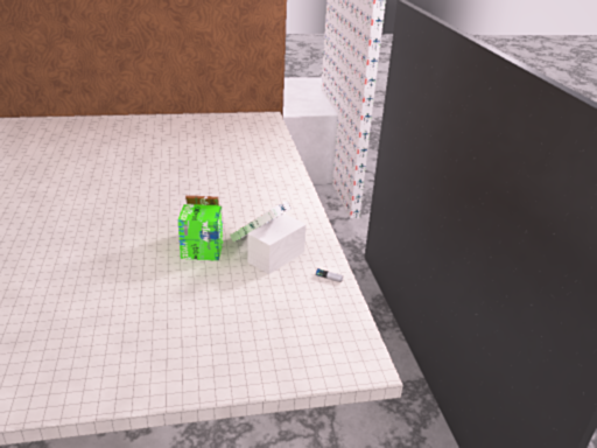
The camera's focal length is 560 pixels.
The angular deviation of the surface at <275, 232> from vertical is 89°.
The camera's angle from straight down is 59°.
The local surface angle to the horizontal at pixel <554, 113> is 90°.
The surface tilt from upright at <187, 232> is 0°.
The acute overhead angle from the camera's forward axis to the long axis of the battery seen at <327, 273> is 68°.
